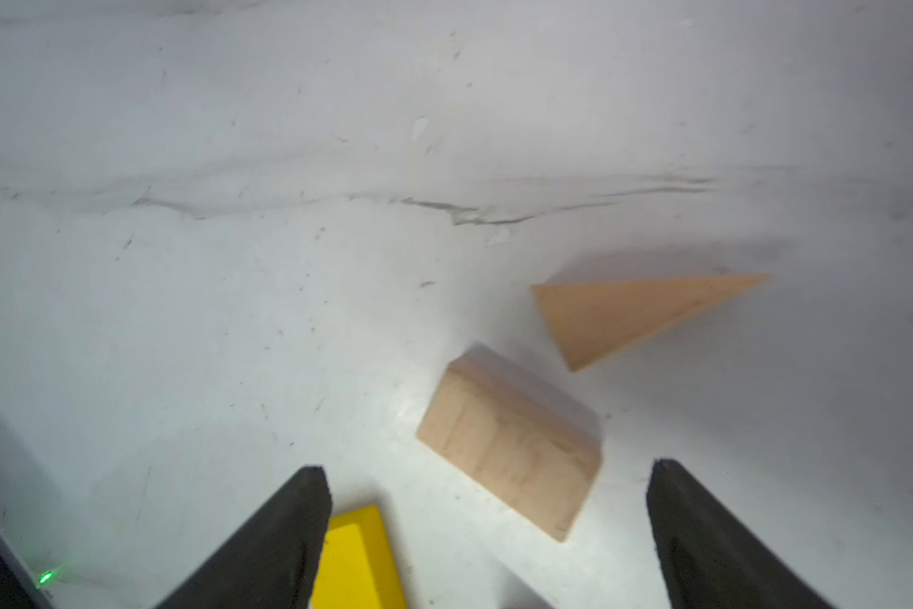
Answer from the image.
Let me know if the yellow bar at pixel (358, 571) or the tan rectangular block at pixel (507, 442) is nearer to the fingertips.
tan rectangular block
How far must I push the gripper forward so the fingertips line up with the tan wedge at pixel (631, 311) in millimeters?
36
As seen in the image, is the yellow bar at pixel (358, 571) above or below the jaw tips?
below
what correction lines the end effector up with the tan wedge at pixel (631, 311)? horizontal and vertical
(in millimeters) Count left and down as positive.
(-42, -22)
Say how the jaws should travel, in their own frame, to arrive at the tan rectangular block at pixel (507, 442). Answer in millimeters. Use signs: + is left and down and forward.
(-7, 27, 35)
